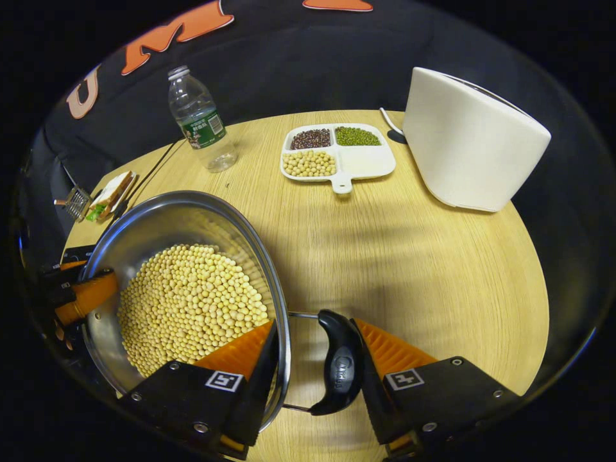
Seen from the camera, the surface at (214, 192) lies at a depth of 284 millimeters.
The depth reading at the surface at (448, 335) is 134 millimeters.
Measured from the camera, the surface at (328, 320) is 114 millimeters away.
